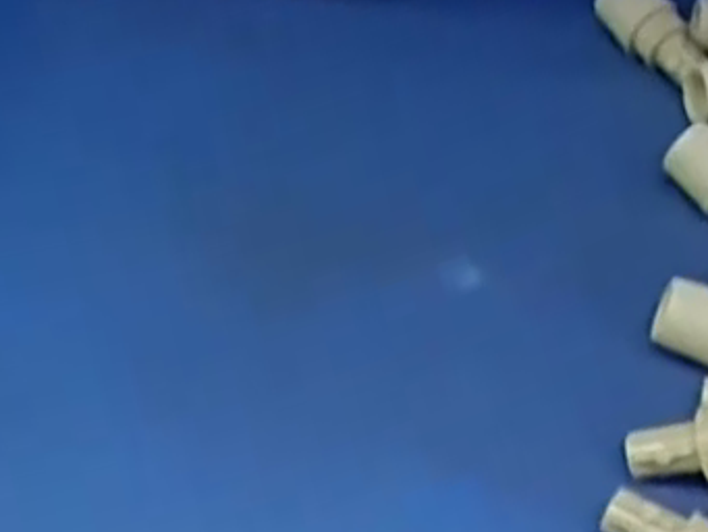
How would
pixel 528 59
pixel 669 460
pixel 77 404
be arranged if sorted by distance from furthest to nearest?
1. pixel 528 59
2. pixel 77 404
3. pixel 669 460

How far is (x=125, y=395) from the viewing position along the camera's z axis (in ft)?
1.30

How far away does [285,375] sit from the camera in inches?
15.75

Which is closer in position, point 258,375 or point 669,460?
point 669,460

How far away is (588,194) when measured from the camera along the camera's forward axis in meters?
0.43

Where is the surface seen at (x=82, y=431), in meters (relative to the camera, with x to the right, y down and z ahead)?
(-0.080, 0.049, 0.389)

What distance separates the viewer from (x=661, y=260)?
1.333ft

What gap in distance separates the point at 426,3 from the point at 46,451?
0.21 m

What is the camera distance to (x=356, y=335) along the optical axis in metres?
0.41

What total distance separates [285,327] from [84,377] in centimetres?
6.2

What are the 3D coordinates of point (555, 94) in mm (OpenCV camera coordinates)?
(71, -60, 451)

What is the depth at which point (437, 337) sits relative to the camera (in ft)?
1.31

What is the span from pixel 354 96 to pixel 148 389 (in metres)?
0.13

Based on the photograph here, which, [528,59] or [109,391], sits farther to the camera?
[528,59]

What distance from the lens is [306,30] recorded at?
47.2cm

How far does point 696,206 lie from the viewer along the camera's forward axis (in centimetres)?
42.1

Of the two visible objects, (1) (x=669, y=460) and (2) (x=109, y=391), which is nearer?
(1) (x=669, y=460)

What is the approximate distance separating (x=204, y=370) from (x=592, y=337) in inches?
4.71

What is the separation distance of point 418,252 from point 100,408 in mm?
109

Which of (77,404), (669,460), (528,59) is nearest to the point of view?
(669,460)

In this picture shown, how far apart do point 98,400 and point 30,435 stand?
0.02 meters

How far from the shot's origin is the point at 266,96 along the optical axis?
1.496 ft

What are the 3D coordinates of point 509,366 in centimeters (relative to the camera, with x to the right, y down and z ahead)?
(4.7, 3.0, 38.8)
